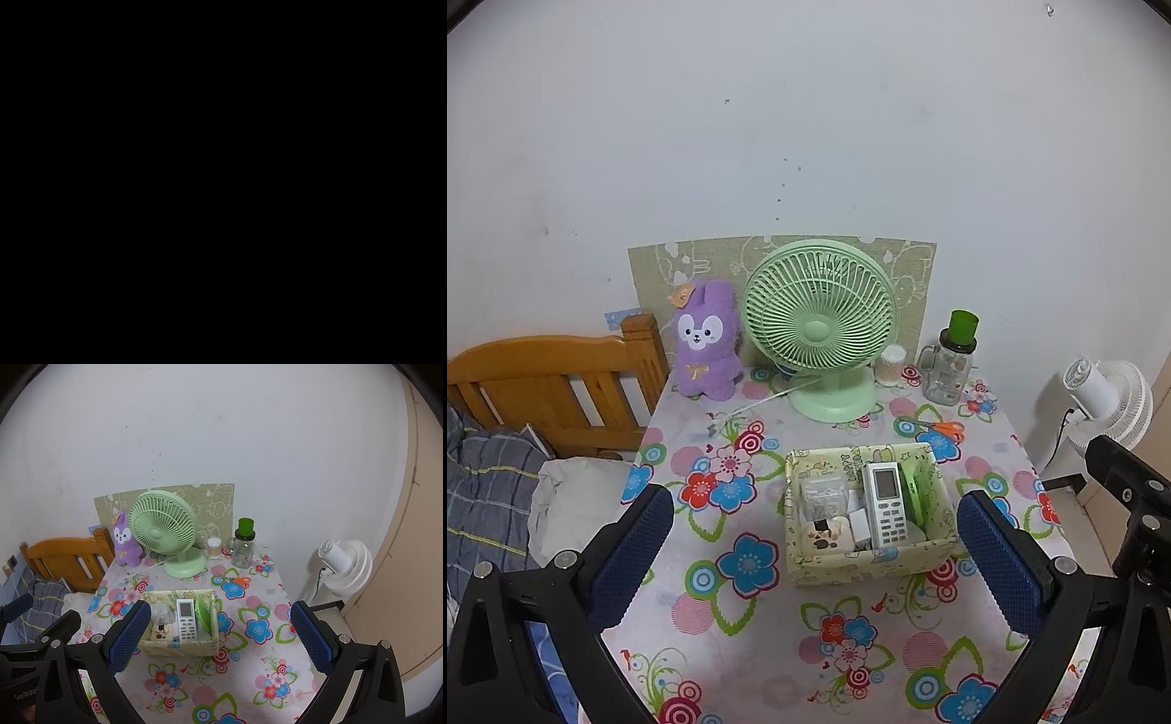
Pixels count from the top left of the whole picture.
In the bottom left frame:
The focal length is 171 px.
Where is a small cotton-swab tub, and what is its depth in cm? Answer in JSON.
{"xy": [214, 548], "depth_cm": 66.2}
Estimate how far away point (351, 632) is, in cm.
103.1
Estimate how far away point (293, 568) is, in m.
0.883
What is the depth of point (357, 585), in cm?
55.3
